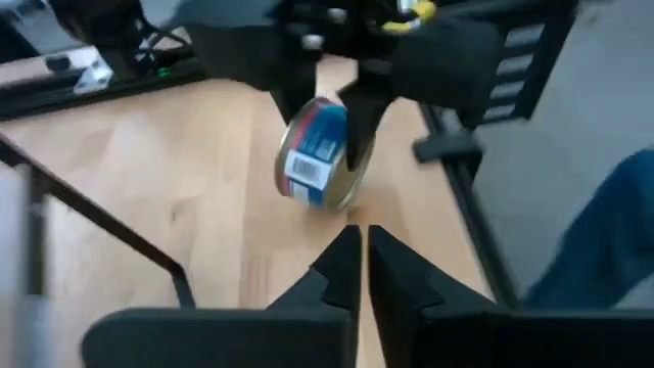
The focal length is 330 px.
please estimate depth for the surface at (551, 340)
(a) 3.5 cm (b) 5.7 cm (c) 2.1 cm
(a) 3.5 cm
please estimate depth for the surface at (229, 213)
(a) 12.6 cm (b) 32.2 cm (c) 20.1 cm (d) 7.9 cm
(b) 32.2 cm
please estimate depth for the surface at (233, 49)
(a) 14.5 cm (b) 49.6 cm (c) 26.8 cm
(a) 14.5 cm
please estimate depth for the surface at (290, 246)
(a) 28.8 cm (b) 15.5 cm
(a) 28.8 cm
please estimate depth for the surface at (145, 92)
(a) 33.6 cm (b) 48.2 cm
(b) 48.2 cm
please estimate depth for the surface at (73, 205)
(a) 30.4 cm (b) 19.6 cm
(b) 19.6 cm
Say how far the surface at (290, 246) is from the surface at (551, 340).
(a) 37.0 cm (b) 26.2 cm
(b) 26.2 cm
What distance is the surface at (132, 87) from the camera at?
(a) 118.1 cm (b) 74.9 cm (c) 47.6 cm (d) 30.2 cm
(c) 47.6 cm
